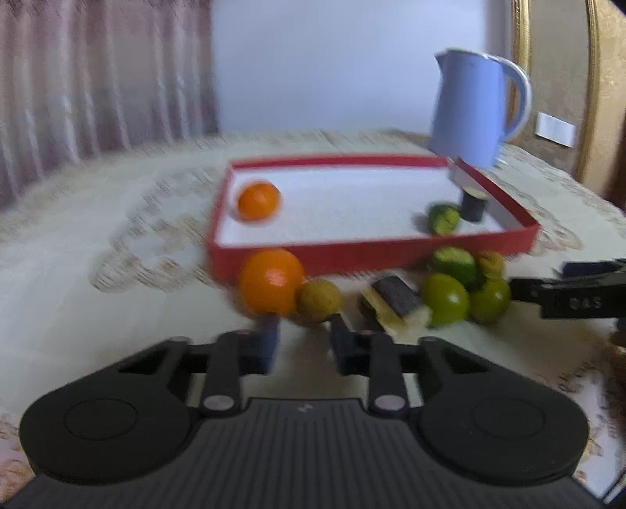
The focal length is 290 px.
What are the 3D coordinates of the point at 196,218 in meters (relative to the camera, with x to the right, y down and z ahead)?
(-0.115, -0.032, 0.293)

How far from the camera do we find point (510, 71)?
370 mm

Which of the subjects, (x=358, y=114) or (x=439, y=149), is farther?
(x=358, y=114)

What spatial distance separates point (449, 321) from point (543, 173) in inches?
24.54

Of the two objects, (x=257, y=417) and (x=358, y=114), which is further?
(x=358, y=114)

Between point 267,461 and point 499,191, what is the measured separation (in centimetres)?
36.4

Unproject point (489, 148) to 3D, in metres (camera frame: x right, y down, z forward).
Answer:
(0.359, -0.195, 0.465)

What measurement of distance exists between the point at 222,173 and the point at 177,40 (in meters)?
0.96

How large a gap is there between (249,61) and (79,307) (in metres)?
1.21

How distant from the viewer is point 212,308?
190mm

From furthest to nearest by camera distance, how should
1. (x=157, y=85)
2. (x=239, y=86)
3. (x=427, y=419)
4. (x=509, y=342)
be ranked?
(x=239, y=86)
(x=157, y=85)
(x=509, y=342)
(x=427, y=419)

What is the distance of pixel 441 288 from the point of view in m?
0.17

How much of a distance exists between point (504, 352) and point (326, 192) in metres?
0.25

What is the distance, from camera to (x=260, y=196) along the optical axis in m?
0.27

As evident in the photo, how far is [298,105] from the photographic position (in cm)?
111.4

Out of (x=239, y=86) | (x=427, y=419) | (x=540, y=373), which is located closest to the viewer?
(x=427, y=419)

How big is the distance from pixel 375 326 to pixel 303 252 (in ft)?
0.23

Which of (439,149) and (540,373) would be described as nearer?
(540,373)

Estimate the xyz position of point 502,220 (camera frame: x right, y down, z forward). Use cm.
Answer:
(23.2, -3.3, 28.6)

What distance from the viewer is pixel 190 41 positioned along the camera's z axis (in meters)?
0.95

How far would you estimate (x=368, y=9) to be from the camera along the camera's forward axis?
808 millimetres

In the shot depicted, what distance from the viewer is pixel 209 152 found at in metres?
0.49

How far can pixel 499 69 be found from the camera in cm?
38.0
